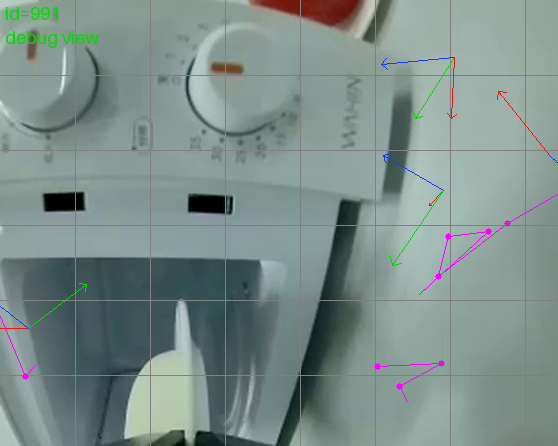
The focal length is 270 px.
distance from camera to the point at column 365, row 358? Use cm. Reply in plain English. I'd estimate 16.6cm.
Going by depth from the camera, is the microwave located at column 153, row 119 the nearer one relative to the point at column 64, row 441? Yes
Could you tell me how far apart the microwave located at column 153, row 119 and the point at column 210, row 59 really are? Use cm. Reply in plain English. My estimate is 3.4cm.
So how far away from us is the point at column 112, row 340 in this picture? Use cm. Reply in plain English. Somewhere near 35.8cm.
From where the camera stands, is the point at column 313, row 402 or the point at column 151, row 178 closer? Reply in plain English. The point at column 151, row 178 sits closer.
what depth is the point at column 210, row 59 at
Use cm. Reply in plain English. Close to 10.0cm.
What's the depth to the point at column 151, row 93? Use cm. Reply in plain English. The camera is 10.8cm from the point at column 151, row 93.
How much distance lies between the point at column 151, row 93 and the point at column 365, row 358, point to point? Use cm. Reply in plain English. Looks like 19.1cm.
